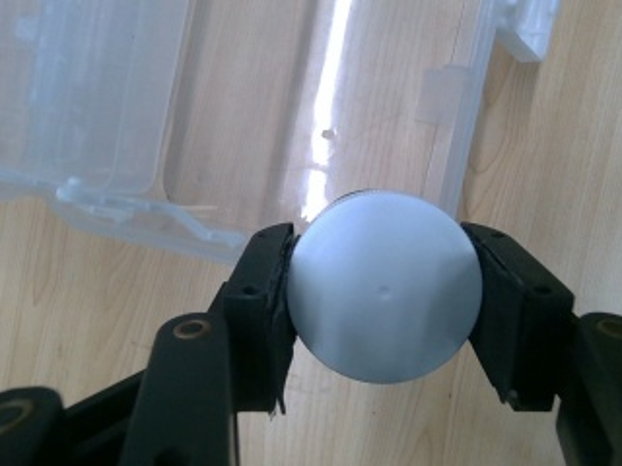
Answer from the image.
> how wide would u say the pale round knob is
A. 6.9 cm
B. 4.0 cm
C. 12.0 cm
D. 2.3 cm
B. 4.0 cm
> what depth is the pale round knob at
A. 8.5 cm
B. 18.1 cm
A. 8.5 cm
